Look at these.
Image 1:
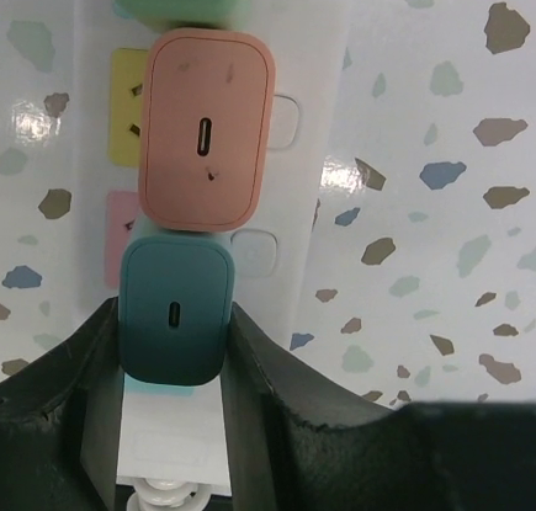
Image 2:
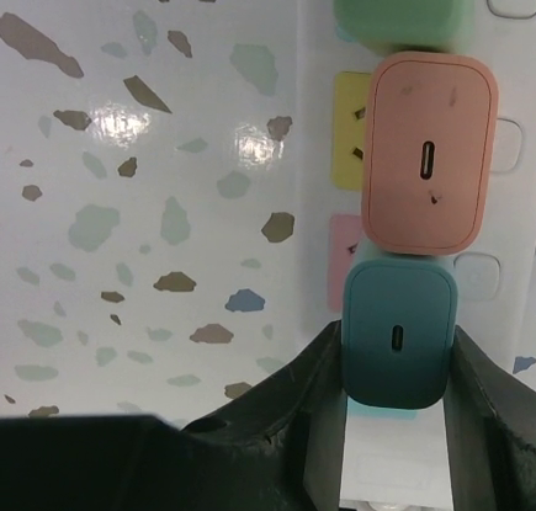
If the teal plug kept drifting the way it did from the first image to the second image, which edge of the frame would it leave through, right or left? right
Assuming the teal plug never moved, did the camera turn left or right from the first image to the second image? left
